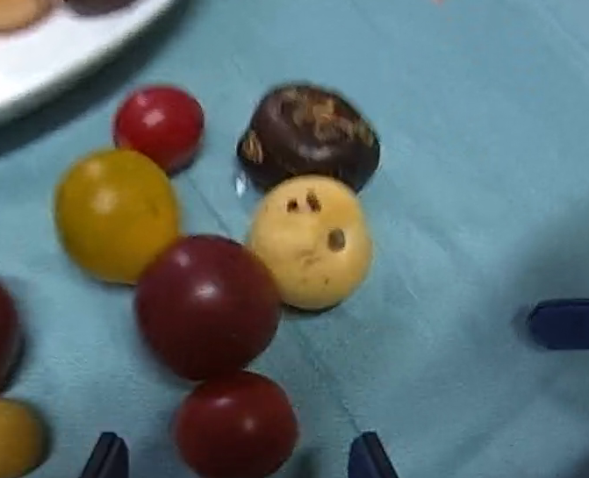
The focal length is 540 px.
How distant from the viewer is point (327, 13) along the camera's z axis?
0.775 feet

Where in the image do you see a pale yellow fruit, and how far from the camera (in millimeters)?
(309, 244), 149 millimeters

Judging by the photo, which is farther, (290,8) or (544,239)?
(290,8)

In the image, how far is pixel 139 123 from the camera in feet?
0.545

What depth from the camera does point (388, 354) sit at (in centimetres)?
17.0

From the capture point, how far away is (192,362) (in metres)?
0.133

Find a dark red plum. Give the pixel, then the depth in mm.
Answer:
[207,308], 131 mm

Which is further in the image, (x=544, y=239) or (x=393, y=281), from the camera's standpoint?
(x=544, y=239)

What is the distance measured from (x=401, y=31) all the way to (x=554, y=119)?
8.5 centimetres

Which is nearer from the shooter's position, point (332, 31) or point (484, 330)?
point (484, 330)

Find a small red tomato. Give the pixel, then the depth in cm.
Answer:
[233, 424], 12.9 cm

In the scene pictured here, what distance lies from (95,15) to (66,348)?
139mm

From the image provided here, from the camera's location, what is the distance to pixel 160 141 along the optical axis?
6.61 inches

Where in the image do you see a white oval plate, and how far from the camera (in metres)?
[96, 46], 0.163 metres

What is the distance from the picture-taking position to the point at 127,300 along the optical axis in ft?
0.529

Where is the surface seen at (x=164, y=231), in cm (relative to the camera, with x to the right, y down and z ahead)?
(-3.6, -0.2, 14.9)

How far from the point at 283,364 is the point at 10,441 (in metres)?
0.084

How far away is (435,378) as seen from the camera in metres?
0.170

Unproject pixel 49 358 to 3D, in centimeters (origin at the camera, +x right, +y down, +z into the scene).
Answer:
(-7.4, 3.5, 14.8)

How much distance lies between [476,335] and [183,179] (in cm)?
11.6

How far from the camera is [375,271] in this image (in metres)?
0.183
